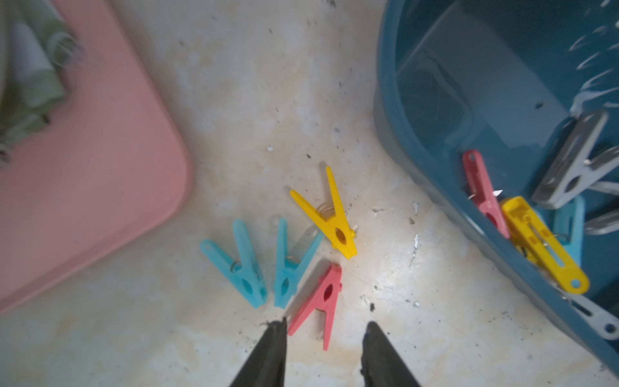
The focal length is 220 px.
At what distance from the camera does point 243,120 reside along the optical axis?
137 millimetres

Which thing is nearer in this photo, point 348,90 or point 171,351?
point 348,90

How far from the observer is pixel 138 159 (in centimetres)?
14.0

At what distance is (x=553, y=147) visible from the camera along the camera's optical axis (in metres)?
0.134

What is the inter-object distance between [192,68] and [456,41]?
15.9 centimetres

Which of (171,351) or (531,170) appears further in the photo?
(171,351)

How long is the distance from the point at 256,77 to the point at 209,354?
0.594 feet

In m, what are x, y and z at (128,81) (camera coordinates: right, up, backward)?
(-0.116, 0.071, -0.134)

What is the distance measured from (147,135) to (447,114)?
188mm

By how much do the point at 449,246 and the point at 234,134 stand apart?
155 millimetres

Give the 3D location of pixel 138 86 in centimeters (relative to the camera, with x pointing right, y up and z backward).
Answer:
(-11.1, 6.8, -13.4)

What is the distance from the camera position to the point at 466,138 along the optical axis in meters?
0.134

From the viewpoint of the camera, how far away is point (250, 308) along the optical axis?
0.152m

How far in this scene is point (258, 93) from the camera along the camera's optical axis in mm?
135

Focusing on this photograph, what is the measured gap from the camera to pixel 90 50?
0.132 m

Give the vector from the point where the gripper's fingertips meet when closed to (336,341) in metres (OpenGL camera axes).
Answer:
(0.014, -0.040, -0.058)

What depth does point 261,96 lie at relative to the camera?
0.442ft

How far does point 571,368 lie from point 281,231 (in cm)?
22.3

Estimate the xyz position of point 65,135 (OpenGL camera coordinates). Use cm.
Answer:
(-16.1, 4.1, -13.9)

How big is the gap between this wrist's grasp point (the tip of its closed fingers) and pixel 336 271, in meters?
0.045

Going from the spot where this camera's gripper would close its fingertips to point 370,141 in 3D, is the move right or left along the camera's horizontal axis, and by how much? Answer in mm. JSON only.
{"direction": "right", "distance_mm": 34}

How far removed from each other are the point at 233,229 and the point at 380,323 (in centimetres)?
11.8

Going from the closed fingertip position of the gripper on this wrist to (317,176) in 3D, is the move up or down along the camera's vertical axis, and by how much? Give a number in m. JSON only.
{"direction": "up", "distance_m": 0.067}

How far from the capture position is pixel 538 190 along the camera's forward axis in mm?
136
